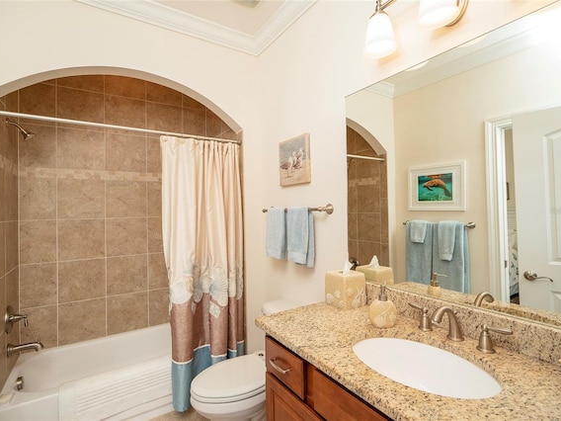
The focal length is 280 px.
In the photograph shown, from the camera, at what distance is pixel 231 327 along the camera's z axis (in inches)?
77.2

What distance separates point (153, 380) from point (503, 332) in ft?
6.43

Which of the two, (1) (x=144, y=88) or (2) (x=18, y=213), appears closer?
(2) (x=18, y=213)

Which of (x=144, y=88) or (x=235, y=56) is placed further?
(x=144, y=88)

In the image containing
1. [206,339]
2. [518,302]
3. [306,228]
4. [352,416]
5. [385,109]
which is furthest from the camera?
[206,339]

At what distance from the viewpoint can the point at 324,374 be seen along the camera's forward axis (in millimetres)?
881

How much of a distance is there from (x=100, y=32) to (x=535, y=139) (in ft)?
7.10

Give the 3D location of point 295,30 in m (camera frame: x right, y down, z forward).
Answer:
(0.09, -1.16, 1.78)

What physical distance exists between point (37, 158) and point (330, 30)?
239 cm

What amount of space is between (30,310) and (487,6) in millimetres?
3269

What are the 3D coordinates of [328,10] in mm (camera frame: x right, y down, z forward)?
(260, -1099, 1530)

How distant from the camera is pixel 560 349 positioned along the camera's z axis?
2.68ft

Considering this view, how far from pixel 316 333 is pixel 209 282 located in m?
1.05

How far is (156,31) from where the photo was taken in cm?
178

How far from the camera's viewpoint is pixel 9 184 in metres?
1.85

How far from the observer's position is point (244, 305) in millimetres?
2076

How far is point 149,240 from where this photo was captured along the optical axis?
8.58ft

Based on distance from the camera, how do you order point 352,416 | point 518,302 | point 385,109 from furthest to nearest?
point 385,109 → point 518,302 → point 352,416

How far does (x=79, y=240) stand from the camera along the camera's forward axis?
7.54ft

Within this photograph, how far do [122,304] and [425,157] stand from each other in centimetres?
265

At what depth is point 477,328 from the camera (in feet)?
3.22

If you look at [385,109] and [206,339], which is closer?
[385,109]

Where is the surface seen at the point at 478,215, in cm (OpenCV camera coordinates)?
(72, 2, 104)
